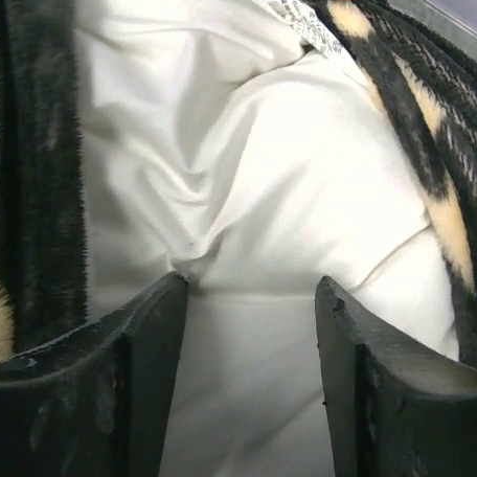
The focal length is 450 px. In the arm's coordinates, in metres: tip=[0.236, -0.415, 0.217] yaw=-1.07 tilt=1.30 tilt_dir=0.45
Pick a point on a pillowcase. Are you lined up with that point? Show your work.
Pillowcase: pixel (327, 184)
Where the gripper would land if it went straight down: (249, 281)
Offset right in the picture ≈ 0.022 m
Offset up in the picture ≈ 0.029 m
Picture right, in the arm's axes = (cos(yaw), sin(yaw)) = (cos(-1.07), sin(-1.07)) = (0.480, -0.877)
Picture up, in the arm's axes = (-sin(yaw), cos(yaw)) = (0.877, 0.480)
Move = offset right · picture right + offset up · picture up = 0.022 · (0.480, -0.877) + 0.029 · (0.877, 0.480) = (0.036, -0.005) m
Target = tip + move = (0.236, -0.415) + (0.036, -0.005) = (0.272, -0.420) m
Length of the move = √(0.036² + (-0.005)²) = 0.036 m
Lined up (within 0.02 m)? 0.036 ≥ 0.02, so no
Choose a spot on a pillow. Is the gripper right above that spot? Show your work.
Pillow: pixel (265, 184)
Where the gripper would land if it went straight down: (249, 281)
Offset right in the picture ≈ 0.002 m
Offset up in the picture ≈ 0.029 m
Picture right, in the arm's axes = (cos(yaw), sin(yaw)) = (cos(-1.07), sin(-1.07)) = (0.480, -0.877)
Picture up, in the arm's axes = (-sin(yaw), cos(yaw)) = (0.877, 0.480)
Move = offset right · picture right + offset up · picture up = 0.002 · (0.480, -0.877) + 0.029 · (0.877, 0.480) = (0.026, 0.012) m
Target = tip + move = (0.236, -0.415) + (0.026, 0.012) = (0.262, -0.403) m
Length of the move = √(0.026² + 0.012²) = 0.029 m
Lined up (within 0.02 m)? 0.029 ≥ 0.02, so no
